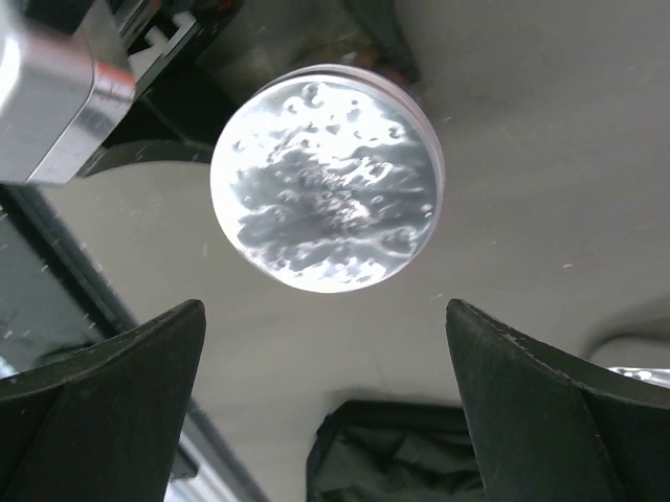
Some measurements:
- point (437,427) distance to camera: 0.334 m
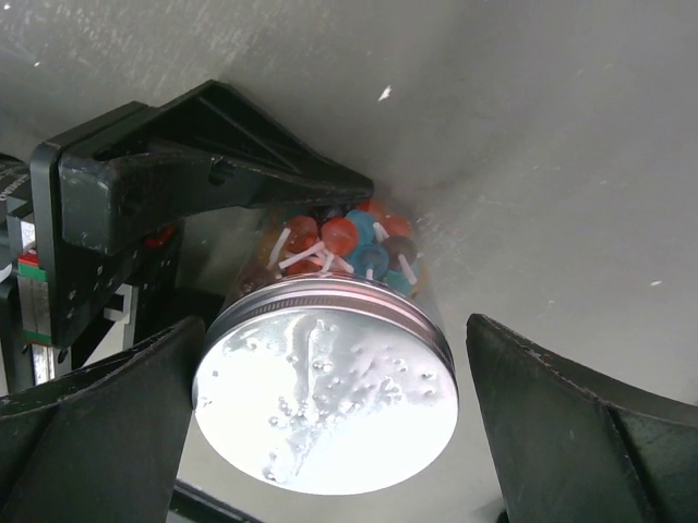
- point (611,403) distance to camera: 0.076 m
